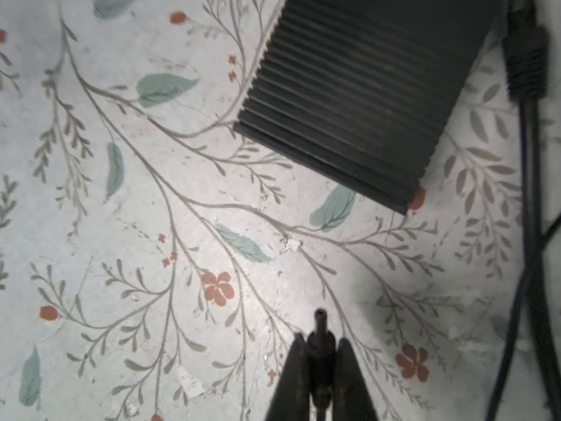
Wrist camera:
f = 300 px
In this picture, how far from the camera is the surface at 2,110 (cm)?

17.2cm.

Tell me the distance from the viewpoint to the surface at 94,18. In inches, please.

6.0in.

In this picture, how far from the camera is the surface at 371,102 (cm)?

9.4cm.

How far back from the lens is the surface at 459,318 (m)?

0.115m.

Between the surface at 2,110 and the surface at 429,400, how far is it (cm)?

23.9cm.

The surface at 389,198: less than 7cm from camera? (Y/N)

N.

